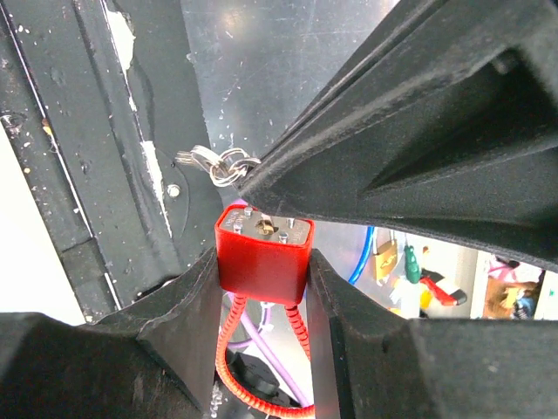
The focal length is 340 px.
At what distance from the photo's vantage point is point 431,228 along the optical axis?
9.2cm

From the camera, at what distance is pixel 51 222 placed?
261 mm

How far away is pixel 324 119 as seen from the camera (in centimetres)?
7.7

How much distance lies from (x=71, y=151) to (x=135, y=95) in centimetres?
6.7

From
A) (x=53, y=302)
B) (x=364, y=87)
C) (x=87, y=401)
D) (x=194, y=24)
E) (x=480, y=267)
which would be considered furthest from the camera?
(x=480, y=267)

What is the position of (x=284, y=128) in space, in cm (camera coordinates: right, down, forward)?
(0.4, -9.8, 39.4)

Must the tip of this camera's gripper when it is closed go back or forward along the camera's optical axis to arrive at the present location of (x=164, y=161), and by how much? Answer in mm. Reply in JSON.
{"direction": "forward", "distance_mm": 155}

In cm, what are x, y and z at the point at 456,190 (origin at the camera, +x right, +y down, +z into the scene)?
(4.3, -0.6, 8.4)

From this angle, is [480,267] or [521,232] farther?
[480,267]

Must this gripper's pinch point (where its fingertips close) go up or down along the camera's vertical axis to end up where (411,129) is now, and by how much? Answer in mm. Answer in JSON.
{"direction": "up", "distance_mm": 37}

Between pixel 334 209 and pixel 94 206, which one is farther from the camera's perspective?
pixel 94 206

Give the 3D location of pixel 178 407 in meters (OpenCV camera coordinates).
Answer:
(-0.024, 0.045, 0.079)

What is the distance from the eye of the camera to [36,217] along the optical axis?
248 mm

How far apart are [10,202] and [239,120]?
0.204 m

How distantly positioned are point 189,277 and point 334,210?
0.160 ft

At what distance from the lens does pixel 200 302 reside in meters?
0.097

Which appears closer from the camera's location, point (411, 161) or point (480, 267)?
point (411, 161)

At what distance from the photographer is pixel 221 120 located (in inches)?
13.20

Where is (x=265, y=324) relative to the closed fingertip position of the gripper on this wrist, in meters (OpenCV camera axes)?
(-0.014, 0.123, 0.290)

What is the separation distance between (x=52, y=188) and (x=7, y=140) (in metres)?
0.044

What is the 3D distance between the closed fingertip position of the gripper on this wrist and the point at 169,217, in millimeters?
198

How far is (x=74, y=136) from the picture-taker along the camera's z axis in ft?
0.843

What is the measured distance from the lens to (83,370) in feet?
0.153

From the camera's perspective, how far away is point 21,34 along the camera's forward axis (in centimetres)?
22.4

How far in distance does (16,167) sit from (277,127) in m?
0.244

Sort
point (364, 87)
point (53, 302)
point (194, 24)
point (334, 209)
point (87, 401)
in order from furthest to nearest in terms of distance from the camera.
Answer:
point (194, 24) → point (53, 302) → point (334, 209) → point (364, 87) → point (87, 401)

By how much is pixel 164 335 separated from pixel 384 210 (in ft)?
0.208
